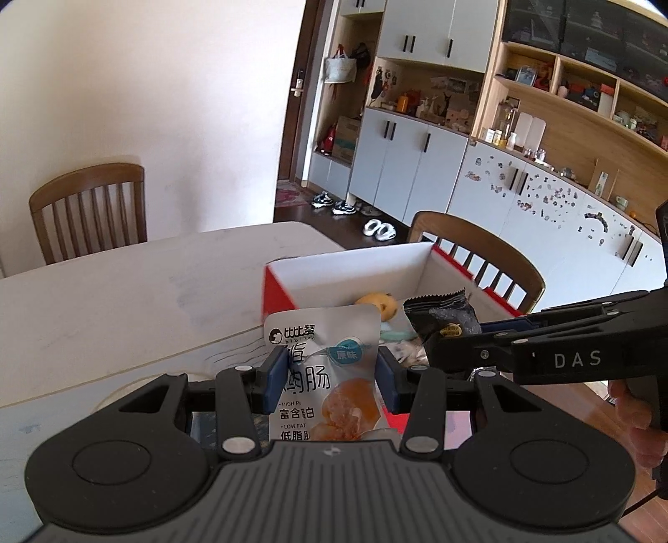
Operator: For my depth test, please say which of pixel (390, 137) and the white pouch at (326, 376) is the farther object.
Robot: pixel (390, 137)
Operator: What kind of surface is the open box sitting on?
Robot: It is sitting on a light-coloured table.
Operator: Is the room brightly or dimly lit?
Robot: Brightly lit.
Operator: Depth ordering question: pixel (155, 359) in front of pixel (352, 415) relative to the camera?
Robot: no
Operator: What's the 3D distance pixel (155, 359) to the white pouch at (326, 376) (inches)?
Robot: around 11.5 inches
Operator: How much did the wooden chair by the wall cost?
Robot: Can't tell from the photo.
